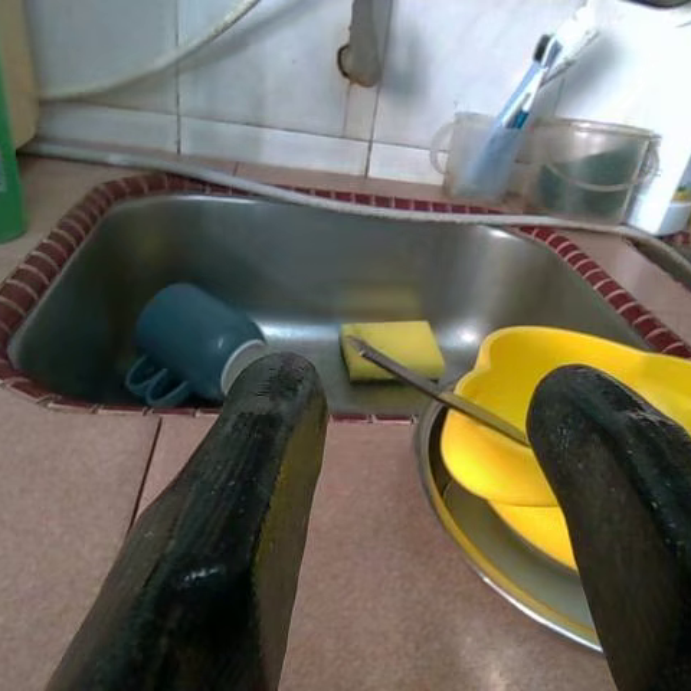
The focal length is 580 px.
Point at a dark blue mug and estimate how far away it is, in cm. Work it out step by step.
Position in the image: (197, 341)
Edges: (144, 399), (225, 303)
Size in the image = √((225 − 144)² + (399 − 303)²) = 126 px
True size ≈ 10.4 cm
Depth = focal length × true size / size in the image = 580 × 10.4 / 126 = 47.9 cm
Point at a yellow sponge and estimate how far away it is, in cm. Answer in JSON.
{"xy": [408, 341], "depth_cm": 59.0}
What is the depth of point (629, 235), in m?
0.59
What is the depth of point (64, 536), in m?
0.19
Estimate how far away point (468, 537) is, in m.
0.19
